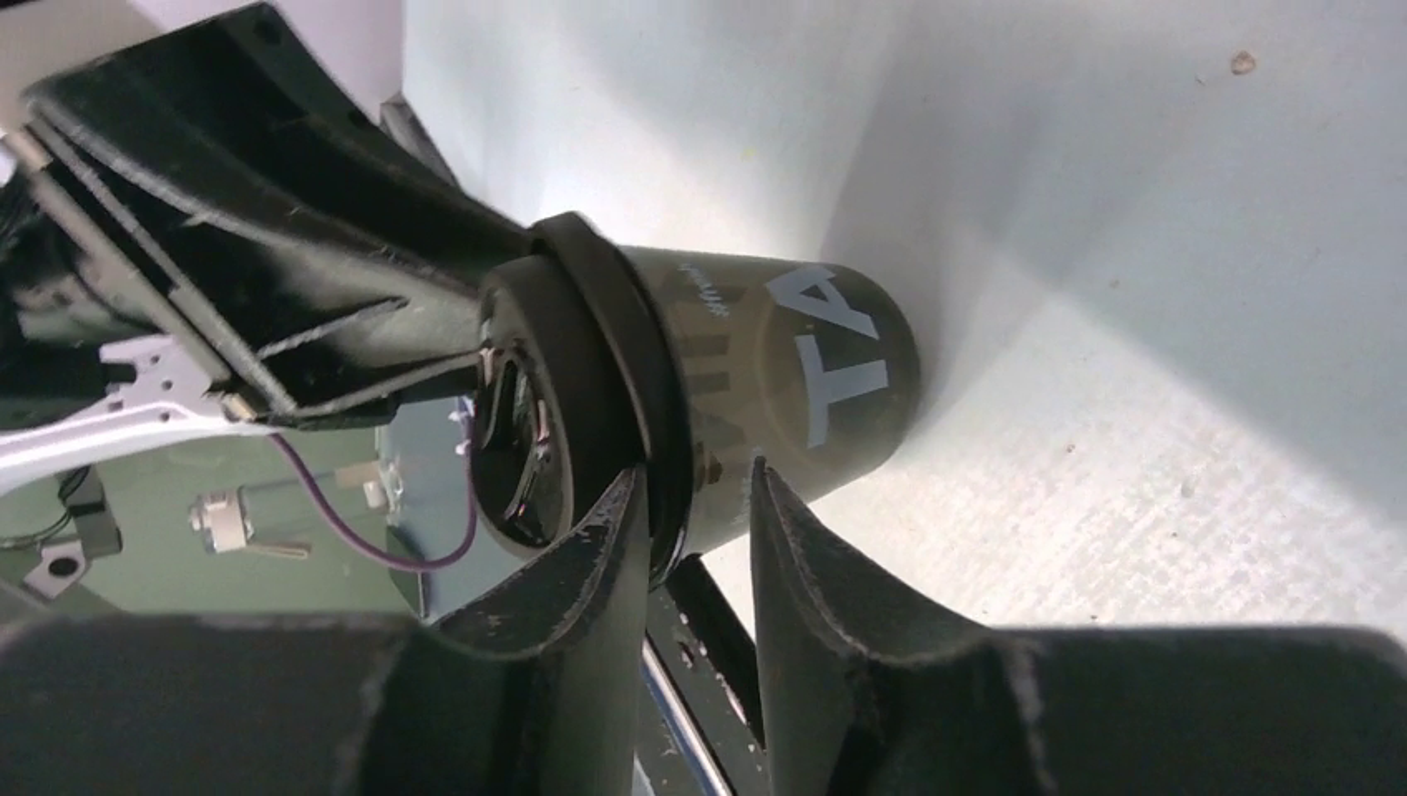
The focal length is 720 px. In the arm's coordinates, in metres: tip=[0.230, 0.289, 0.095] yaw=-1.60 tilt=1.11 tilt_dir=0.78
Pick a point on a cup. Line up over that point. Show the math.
Cup: pixel (797, 373)
Where the gripper would land: (701, 479)
Gap right in the picture ~ -0.007 m, after correcting for the viewing angle (in raw pixels, the point is right of the landing spot)
Gap up in the picture ~ 0.019 m
Picture right, in the arm's axes = (cos(yaw), sin(yaw)) = (cos(-1.60), sin(-1.60)) = (-0.029, -1.000)
Picture up, in the arm's axes = (-sin(yaw), cos(yaw)) = (1.000, -0.029)
Move = gap right * picture right + gap up * picture up = -0.007 * (-0.029, -1.000) + 0.019 * (1.000, -0.029) = (0.019, 0.006) m
Goal = tip + move = (0.230, 0.289) + (0.019, 0.006) = (0.249, 0.295) m
Length of the move = sqrt(0.019**2 + 0.006**2) = 0.01992 m
Lined up already (within 0.02 m)? 0.01992 < 0.02, so yes
